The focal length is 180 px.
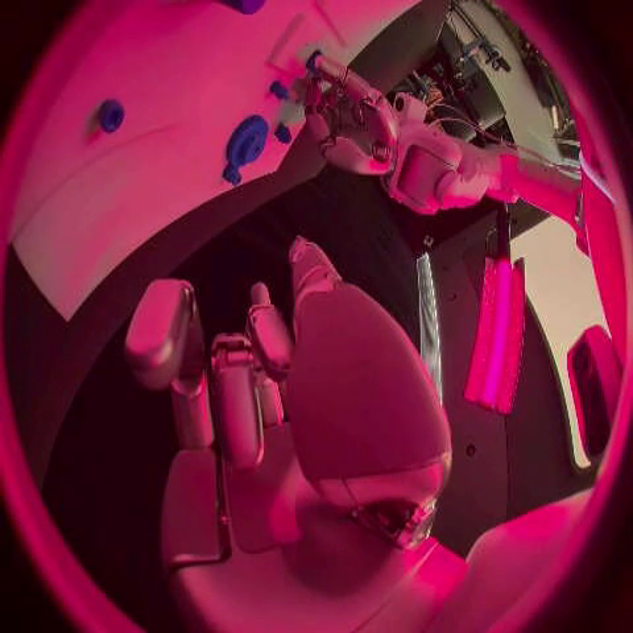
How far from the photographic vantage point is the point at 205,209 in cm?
22.9

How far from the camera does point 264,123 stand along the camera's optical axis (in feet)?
0.523

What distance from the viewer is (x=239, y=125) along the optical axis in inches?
5.64

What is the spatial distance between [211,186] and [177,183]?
0.063 m

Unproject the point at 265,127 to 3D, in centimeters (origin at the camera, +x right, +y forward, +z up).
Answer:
(-5.7, 16.5, 18.4)

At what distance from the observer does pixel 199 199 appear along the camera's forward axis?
186mm

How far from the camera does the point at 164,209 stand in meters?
0.137

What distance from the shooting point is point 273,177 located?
14.31 inches

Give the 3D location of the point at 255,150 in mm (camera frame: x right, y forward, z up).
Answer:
(-73, 183, 169)

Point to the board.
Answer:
(158, 198)

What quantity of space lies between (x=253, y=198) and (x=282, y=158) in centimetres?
9.8

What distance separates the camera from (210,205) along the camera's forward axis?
235mm

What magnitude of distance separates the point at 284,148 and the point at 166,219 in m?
0.238

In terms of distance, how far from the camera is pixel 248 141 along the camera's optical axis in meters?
0.161
